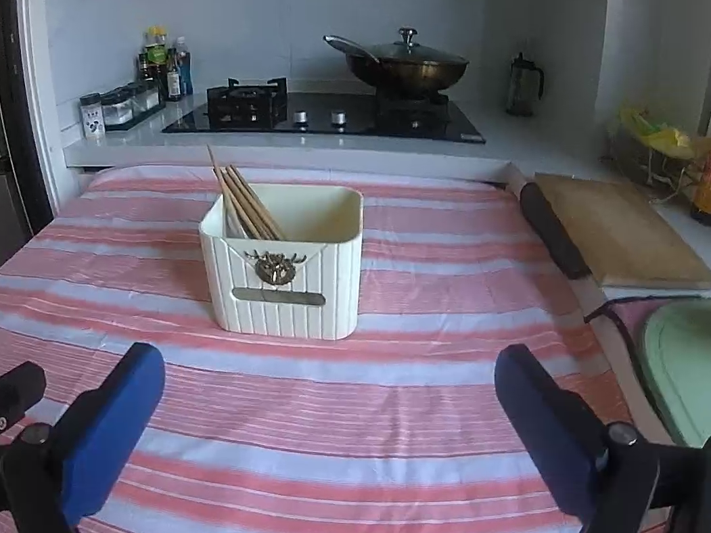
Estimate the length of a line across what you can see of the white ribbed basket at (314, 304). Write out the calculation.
Physical size ≈ 15.4 cm
Opposite edges: (204, 257), (360, 263)
Apparent size = √((360 − 204)² + (263 − 257)²) = 156 px
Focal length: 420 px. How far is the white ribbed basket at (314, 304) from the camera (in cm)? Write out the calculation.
Depth = focal length × physical size ÷ apparent size = 420 × 15.4 ÷ 156 = 41.5 cm
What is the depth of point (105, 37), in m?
0.962
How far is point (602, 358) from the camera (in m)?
0.373
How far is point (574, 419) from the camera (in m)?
0.076
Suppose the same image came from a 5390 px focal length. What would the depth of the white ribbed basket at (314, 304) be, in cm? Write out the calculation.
Depth = focal length × physical size ÷ apparent size = 5390 × 15.4 ÷ 156 = 532.1 cm
